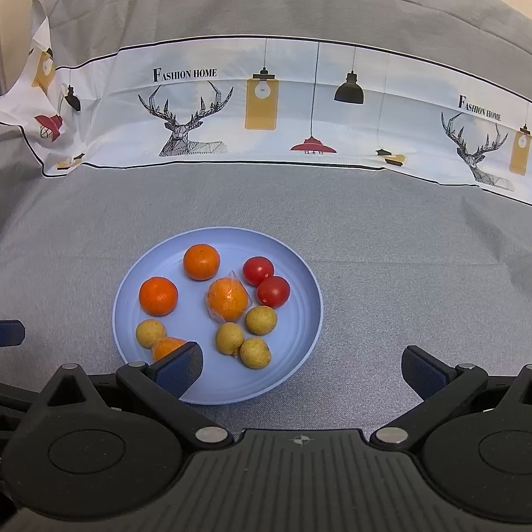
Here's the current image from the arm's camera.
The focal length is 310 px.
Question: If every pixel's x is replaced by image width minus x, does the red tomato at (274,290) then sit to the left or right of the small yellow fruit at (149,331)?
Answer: Left

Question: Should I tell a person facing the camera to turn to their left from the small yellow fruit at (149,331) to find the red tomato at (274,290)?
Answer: Yes

